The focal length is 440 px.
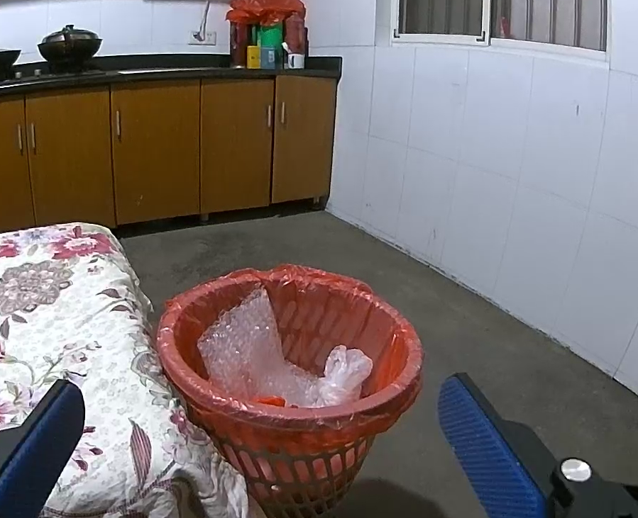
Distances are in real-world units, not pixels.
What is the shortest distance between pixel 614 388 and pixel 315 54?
2.207 metres

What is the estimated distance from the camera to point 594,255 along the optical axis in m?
1.236

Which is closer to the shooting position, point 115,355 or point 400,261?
point 115,355

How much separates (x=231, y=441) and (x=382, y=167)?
5.999 feet

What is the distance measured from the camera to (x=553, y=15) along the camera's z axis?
52.93 inches

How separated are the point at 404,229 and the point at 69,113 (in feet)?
5.188

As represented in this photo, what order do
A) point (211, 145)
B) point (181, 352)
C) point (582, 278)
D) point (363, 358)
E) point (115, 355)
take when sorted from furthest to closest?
point (211, 145), point (582, 278), point (363, 358), point (181, 352), point (115, 355)

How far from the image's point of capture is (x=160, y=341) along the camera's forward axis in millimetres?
417

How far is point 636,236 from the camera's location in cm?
109.0

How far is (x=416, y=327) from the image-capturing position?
4.773 feet

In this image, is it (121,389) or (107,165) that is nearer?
(121,389)

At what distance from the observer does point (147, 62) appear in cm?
210.7

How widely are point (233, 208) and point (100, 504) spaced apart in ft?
6.550

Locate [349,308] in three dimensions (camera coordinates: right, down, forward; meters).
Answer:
(0.041, 0.065, 0.574)

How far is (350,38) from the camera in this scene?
6.748ft

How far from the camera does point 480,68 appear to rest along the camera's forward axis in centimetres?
148.6

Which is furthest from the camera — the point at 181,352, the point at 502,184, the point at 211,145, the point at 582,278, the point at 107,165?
the point at 211,145

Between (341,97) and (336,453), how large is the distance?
2.096 metres

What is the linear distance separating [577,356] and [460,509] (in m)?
0.847

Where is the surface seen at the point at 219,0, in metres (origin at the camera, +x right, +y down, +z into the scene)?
(-0.540, -1.526, 2.199)

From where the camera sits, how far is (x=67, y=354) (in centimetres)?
37.2

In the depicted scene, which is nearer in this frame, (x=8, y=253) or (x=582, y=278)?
(x=8, y=253)

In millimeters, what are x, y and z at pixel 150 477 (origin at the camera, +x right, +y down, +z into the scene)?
(-119, 162, 275)
